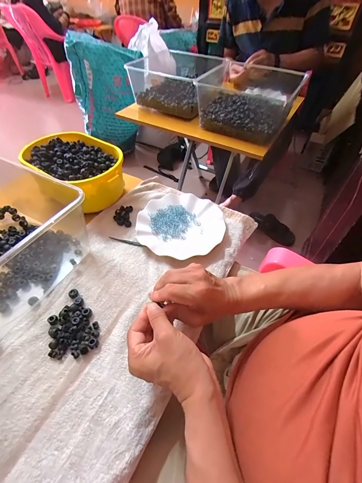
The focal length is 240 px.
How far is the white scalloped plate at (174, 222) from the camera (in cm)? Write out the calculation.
Opposite edges: (135, 226), (225, 226)
Actual span ≈ 19.5 cm
Span in pixels = 225 − 135 = 90 px
Distance from the camera = focal length × actual span ÷ span in pixels = 240 × 19.5 ÷ 90 = 52.0 cm
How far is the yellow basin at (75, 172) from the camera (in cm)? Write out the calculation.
Opposite edges: (39, 138), (117, 200)
Actual span ≈ 23.5 cm
Span in pixels = √((117 − 39)² + (200 − 138)²) = 100 px
Distance from the camera = focal length × actual span ÷ span in pixels = 240 × 23.5 ÷ 100 = 56.4 cm
